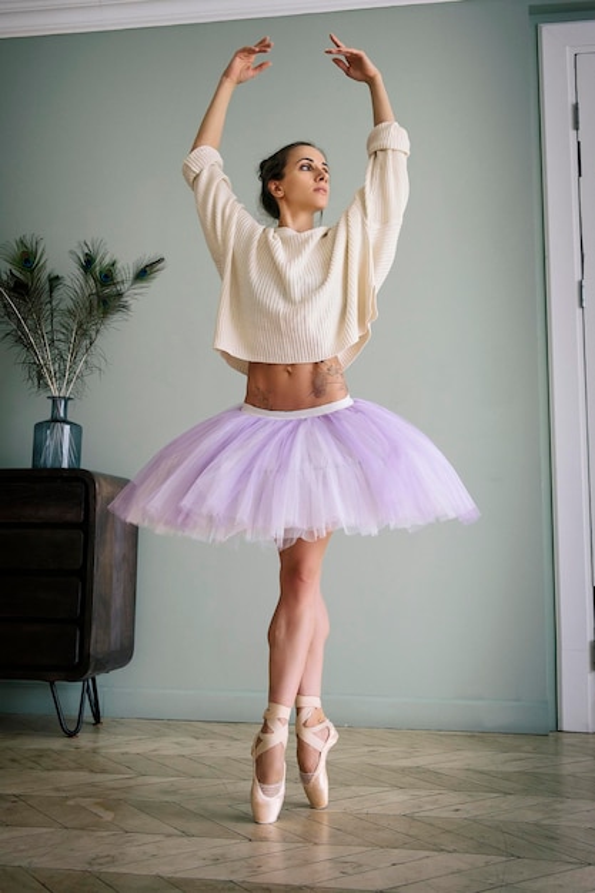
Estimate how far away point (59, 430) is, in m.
3.084
